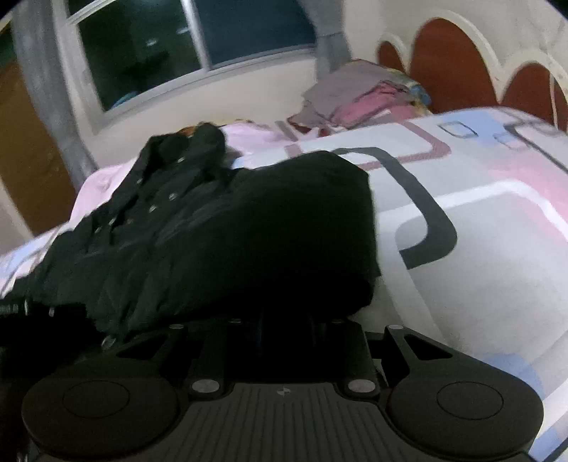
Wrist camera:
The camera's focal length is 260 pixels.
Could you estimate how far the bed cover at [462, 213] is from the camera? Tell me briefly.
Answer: 22 cm from the camera.
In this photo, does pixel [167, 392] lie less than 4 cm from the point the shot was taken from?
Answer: No
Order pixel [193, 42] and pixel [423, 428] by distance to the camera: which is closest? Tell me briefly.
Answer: The closer one is pixel [423, 428].
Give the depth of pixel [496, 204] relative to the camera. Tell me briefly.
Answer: It's 22 cm away.
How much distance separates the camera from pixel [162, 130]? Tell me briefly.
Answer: Around 146 cm.
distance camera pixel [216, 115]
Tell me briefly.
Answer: That's 149 cm.
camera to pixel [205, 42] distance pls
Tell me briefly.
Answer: 122 cm from the camera.
